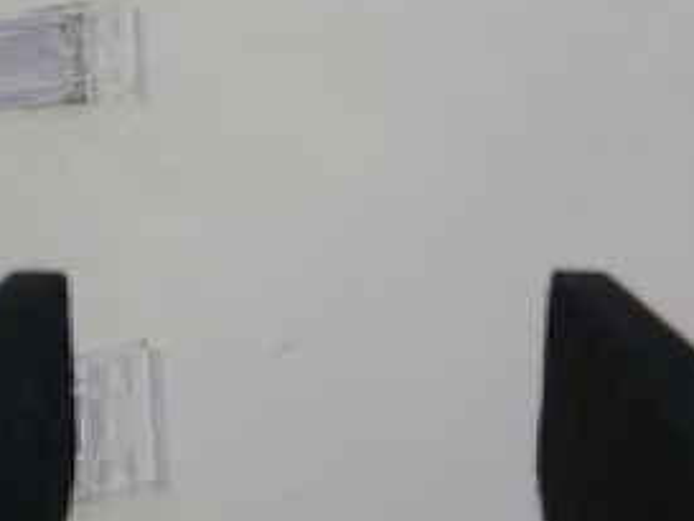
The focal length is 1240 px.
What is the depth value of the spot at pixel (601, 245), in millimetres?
approximately 345 mm
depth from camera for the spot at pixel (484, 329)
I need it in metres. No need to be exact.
approximately 0.33 m
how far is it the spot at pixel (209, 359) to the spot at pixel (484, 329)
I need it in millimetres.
approximately 71 mm
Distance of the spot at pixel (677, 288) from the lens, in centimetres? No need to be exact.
approximately 34 cm
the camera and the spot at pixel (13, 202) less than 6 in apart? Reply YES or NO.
NO
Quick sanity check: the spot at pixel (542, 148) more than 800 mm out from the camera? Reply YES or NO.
NO
